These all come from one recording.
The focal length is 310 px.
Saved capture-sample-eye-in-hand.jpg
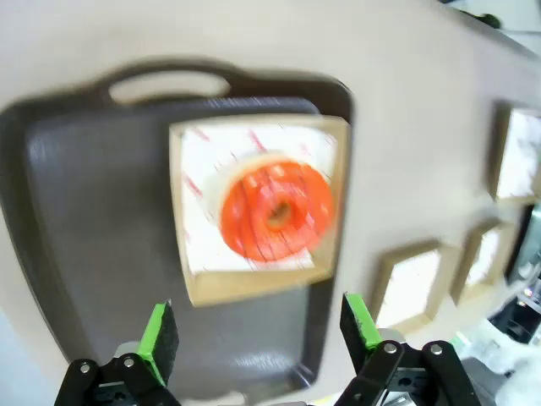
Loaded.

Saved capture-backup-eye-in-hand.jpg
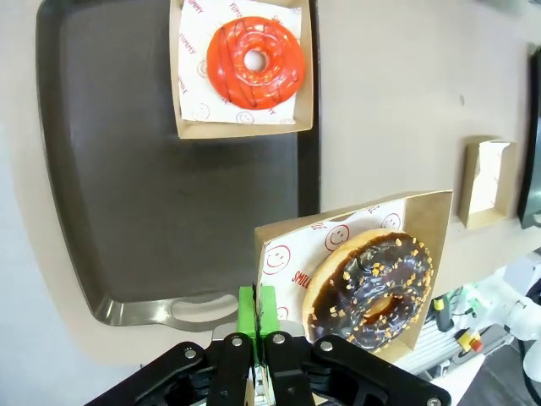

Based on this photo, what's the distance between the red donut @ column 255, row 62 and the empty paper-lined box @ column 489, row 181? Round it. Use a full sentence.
The real-world distance between the red donut @ column 255, row 62 and the empty paper-lined box @ column 489, row 181 is approximately 46cm.
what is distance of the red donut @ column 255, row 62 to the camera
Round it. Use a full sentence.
From where the picture was taken, the red donut @ column 255, row 62 is about 26cm away.
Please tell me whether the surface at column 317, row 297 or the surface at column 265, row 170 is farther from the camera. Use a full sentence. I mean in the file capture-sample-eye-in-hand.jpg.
Checking the surface at column 317, row 297 against the surface at column 265, row 170, the farther from the camera turns out to be the surface at column 317, row 297.
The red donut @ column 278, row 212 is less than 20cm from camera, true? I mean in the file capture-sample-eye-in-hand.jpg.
No
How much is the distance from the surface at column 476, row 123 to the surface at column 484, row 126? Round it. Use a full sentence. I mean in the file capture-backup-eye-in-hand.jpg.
The estimated distance from the surface at column 484, row 126 to the surface at column 476, row 123 is 3cm.
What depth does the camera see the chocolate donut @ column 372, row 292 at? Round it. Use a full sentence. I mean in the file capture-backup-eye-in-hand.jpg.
From the look of it, the chocolate donut @ column 372, row 292 is 15cm from the camera.
